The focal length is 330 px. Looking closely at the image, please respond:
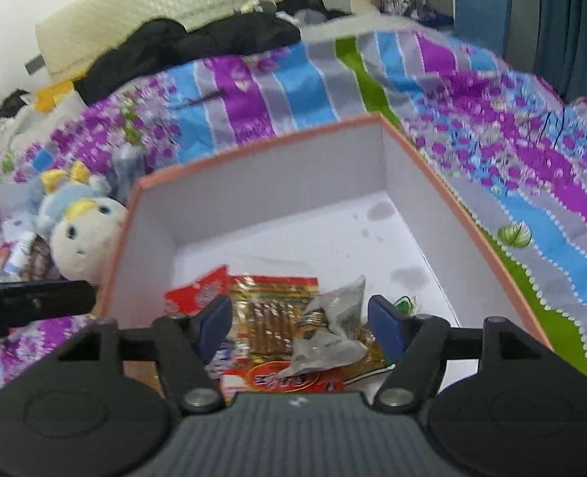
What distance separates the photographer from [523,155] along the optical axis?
0.410m

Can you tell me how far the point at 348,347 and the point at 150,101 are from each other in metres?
0.613

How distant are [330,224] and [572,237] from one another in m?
0.319

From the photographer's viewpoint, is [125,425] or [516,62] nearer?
[125,425]

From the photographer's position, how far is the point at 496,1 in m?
0.971

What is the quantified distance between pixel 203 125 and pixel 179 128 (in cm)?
4.7

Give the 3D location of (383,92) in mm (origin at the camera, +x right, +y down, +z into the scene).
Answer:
(174, -281, 578)

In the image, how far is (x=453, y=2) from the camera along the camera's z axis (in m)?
1.230

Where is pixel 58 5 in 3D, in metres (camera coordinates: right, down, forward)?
(-1.394, -1.335, 1.198)

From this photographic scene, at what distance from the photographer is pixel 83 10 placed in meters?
1.239

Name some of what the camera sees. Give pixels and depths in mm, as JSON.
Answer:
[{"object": "orange packet", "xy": [270, 308], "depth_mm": 298}, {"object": "grey crinkled snack bag", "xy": [333, 326], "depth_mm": 242}]

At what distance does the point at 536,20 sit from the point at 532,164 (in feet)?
6.363

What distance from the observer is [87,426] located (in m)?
0.043

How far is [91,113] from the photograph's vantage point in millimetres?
586

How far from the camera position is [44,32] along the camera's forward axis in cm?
124.7

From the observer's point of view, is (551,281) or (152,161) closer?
(551,281)

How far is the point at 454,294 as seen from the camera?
0.282 m
